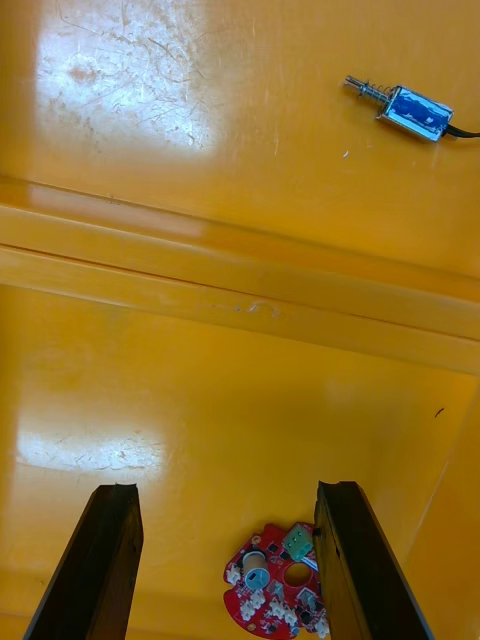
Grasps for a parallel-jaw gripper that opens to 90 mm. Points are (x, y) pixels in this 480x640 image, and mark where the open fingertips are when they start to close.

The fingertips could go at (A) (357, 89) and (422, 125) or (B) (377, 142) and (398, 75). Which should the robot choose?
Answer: B

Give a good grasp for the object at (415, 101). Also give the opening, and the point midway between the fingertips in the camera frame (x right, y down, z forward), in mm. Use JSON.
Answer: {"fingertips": [[371, 144], [410, 68]], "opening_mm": 38, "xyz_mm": [78, -99, 190]}

